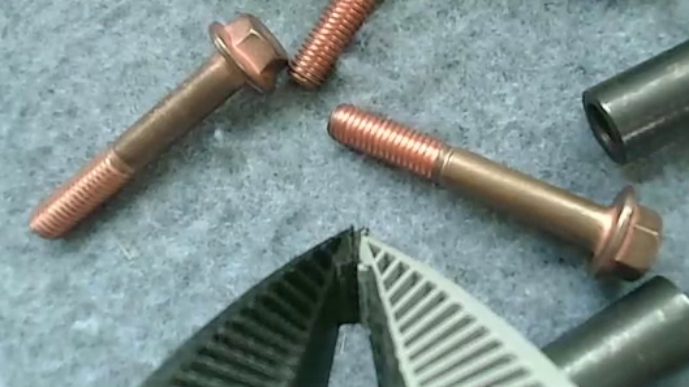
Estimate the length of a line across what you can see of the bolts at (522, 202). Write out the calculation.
Actual size ≈ 6.7 cm
Edges: (367, 156), (660, 243)
Size in the image = √((660 - 367)² + (243 - 156)²) = 306 px
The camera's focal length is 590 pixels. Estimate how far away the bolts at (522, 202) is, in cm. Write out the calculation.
Distance = focal length · actual size / size in the image = 590 · 6.7 / 306 = 12.9 cm
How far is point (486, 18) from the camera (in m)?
0.142
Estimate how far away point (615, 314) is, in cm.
12.1
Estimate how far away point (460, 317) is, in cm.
9.9
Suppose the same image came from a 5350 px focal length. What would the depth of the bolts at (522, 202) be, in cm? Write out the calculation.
Distance = focal length · actual size / size in the image = 5350 · 6.7 / 306 = 117.1 cm
